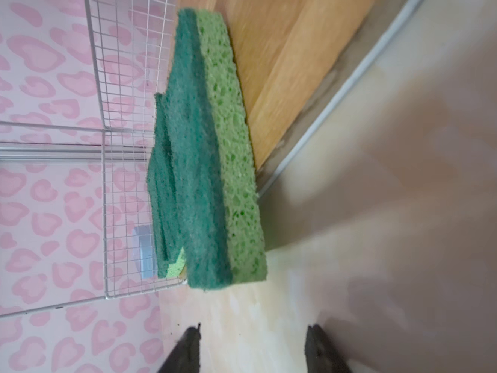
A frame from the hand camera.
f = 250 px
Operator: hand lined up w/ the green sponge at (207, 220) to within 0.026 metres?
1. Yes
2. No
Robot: 2.
